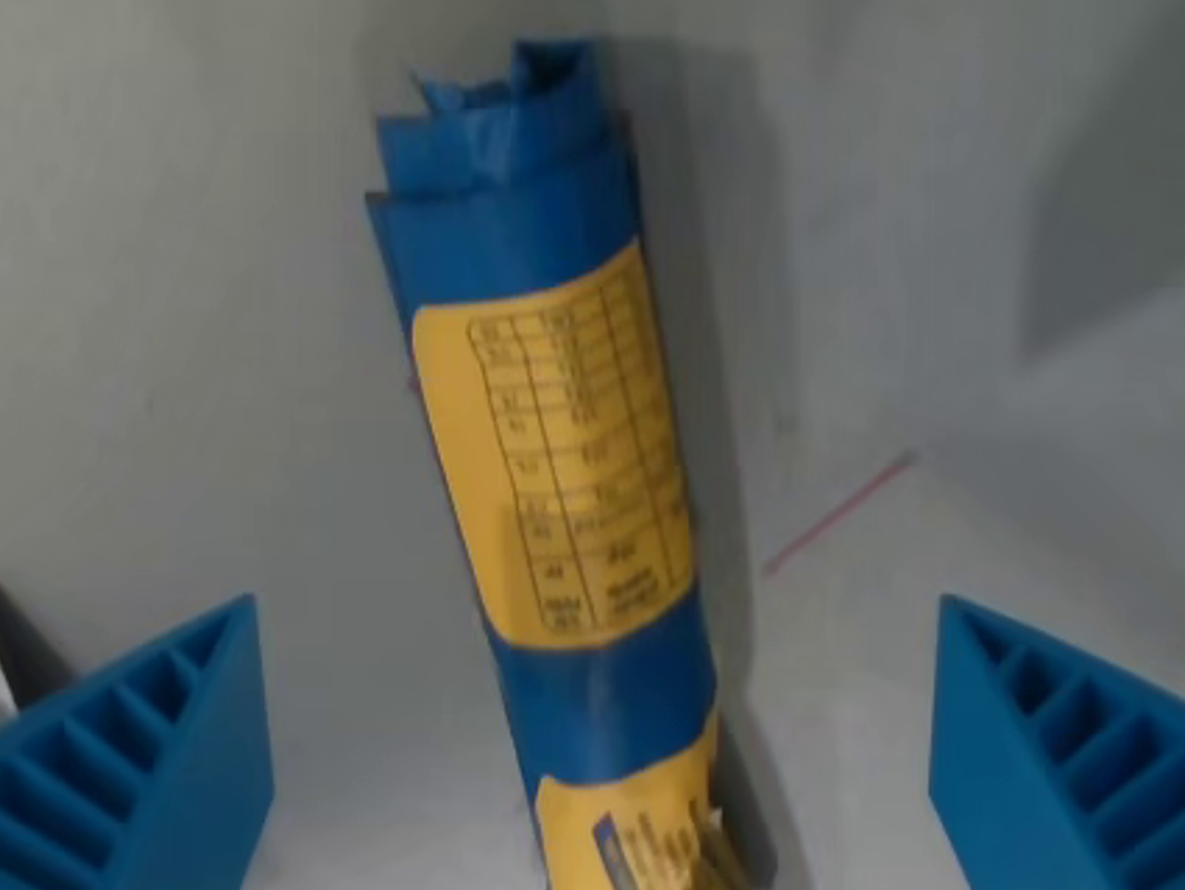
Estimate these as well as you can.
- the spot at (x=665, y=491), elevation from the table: 2.7cm
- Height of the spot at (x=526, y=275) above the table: 3.3cm
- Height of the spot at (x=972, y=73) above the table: 0.0cm
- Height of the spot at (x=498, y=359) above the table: 3.1cm
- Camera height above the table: 24.4cm
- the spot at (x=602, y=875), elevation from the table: 3.2cm
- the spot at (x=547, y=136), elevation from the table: 3.1cm
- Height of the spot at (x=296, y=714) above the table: 0.0cm
